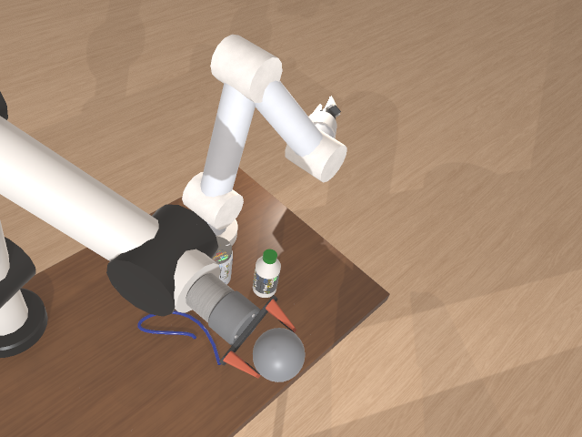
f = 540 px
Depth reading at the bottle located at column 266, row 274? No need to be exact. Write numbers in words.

one thousand one hundred twenty-eight millimetres

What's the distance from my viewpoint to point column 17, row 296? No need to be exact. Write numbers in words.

nine hundred eighty-six millimetres

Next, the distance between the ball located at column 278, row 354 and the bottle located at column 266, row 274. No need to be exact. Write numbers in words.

four hundred seventy-eight millimetres

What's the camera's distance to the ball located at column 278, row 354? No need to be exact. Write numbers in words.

six hundred fifty-four millimetres

